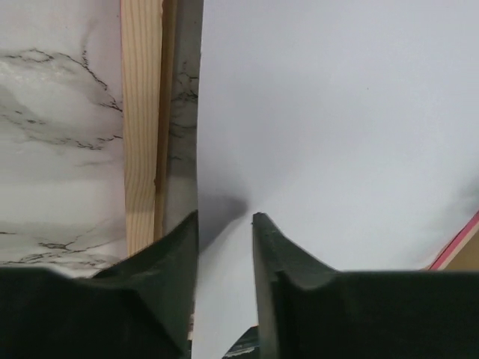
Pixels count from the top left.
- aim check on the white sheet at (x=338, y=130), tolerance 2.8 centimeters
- no
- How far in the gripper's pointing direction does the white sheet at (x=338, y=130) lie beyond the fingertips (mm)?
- 57 millimeters
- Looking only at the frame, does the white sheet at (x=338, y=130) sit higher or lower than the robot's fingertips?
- higher
